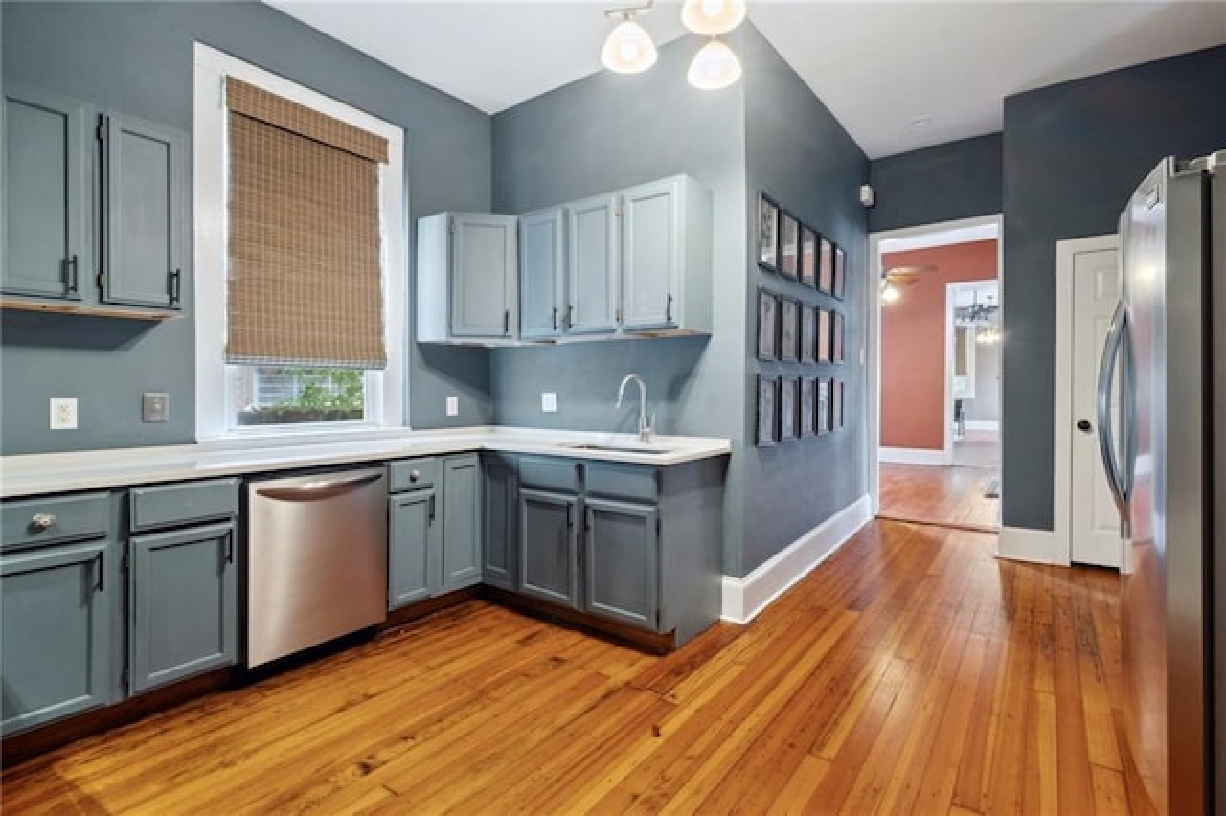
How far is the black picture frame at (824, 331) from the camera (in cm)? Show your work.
Edge pixels: (824, 308), (824, 363)
True span ≈ 36.8 cm
Apparent span = 363 − 308 = 55 px
Focal length ≈ 590 px
Depth = focal length × true span / apparent span = 590 × 36.8 / 55 = 394.8 cm
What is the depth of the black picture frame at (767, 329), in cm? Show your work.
Edge pixels: (768, 291), (767, 360)
True span ≈ 37.1 cm
Apparent span = √((768 − 767)² + (360 − 291)²) = 69 px
Depth = focal length × true span / apparent span = 590 × 37.1 / 69 = 317.2 cm
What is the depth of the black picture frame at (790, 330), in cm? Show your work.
Edge pixels: (789, 298), (789, 361)
True span ≈ 36.6 cm
Apparent span = 361 − 298 = 63 px
Depth = focal length × true span / apparent span = 590 × 36.6 / 63 = 342.8 cm
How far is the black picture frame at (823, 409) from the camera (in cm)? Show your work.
Edge pixels: (824, 377), (823, 434)
True span ≈ 38.3 cm
Apparent span = √((824 − 823)² + (434 − 377)²) = 57 px
Depth = focal length × true span / apparent span = 590 × 38.3 / 57 = 396.4 cm
